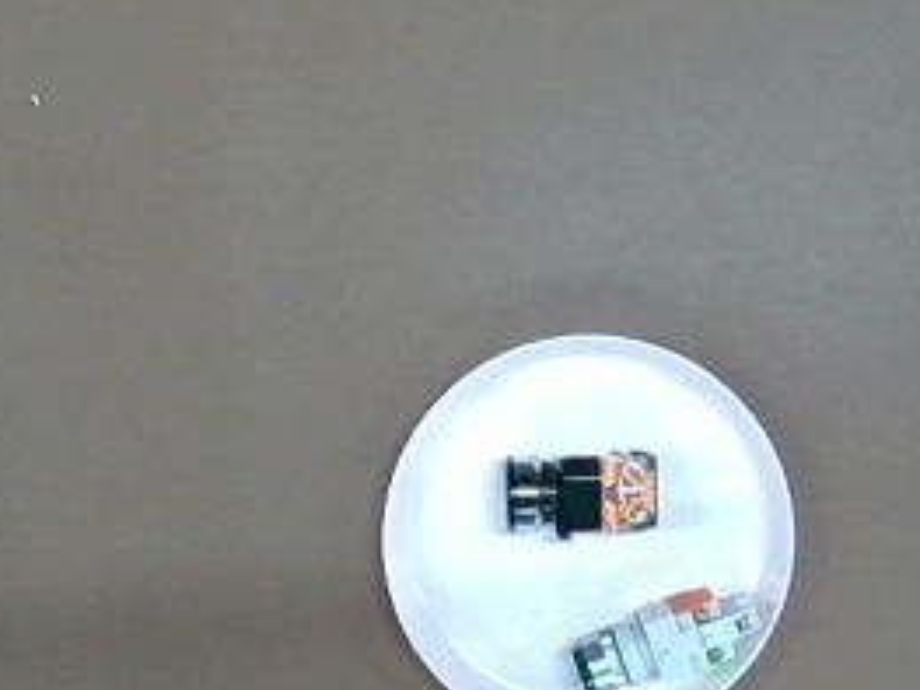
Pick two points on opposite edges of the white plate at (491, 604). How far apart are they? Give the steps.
Real size ≈ 18.6 cm
Opposite edges: (383, 539), (792, 539)
Size in pixels = 792 − 383 = 409 px
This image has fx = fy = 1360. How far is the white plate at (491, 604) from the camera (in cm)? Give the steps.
Depth = focal length × real size ÷ size in pixels = 1360 × 18.6 ÷ 409 = 61.8 cm
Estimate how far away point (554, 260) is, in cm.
61.6
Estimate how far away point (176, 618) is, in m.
0.641
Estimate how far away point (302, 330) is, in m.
0.624
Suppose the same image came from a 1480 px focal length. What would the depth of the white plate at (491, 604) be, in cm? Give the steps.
Depth = focal length × real size ÷ size in pixels = 1480 × 18.6 ÷ 409 = 67.3 cm
